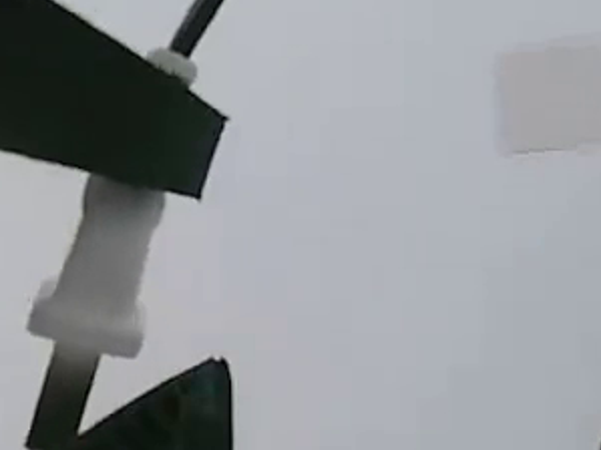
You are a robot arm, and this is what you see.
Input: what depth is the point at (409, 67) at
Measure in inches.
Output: Estimated at 19.0 inches.
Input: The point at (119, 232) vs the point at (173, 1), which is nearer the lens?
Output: The point at (119, 232), I think.
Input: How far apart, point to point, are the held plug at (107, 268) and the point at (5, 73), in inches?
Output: Best guess: 1.2 inches.
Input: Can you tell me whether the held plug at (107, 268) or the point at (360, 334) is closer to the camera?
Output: The held plug at (107, 268) is closer.
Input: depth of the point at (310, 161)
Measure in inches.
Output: Depth: 19.8 inches.
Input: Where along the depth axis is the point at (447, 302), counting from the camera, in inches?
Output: Approximately 18.8 inches.
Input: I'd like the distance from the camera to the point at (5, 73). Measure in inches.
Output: That's 3.5 inches.
